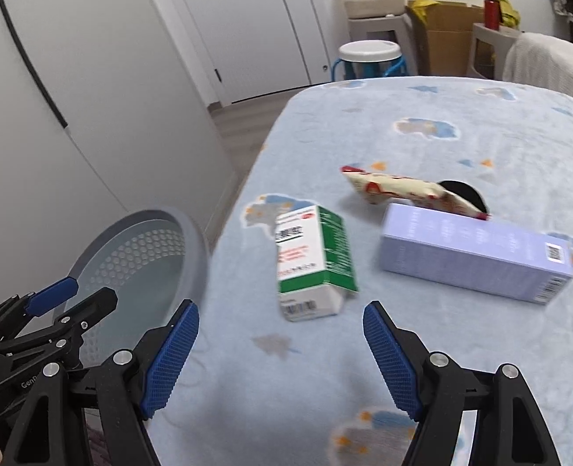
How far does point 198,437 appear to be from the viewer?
0.150 meters

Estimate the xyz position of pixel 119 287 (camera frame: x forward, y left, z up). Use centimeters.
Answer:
(37.9, 27.5, -8.9)

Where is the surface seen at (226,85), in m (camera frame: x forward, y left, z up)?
(1.752, 0.439, 1.087)

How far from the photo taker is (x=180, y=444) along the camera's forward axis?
147 millimetres

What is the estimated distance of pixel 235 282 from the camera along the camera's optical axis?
237 mm

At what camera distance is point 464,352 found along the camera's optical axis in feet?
0.465

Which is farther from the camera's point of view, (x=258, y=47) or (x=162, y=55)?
(x=258, y=47)

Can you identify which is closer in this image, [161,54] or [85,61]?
[85,61]

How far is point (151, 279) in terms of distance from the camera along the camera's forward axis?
411 millimetres

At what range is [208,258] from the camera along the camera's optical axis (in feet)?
0.856

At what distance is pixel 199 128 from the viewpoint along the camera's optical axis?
35.03 inches

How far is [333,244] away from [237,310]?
3.75 inches

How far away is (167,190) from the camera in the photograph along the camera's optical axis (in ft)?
2.464

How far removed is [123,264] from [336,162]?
0.353 meters

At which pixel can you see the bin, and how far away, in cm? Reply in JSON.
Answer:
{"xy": [136, 255], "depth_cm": 38.2}

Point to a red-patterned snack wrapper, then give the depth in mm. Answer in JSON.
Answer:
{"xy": [404, 190], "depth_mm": 192}

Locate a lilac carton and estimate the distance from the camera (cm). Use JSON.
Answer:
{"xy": [471, 255], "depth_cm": 14.3}

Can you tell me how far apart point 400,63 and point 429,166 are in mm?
891

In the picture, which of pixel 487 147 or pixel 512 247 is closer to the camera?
pixel 512 247

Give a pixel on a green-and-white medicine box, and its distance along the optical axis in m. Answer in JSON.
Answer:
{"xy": [312, 265], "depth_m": 0.190}

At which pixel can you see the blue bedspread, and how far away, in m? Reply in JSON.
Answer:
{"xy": [458, 137], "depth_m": 0.279}

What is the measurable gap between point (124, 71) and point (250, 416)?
0.800m
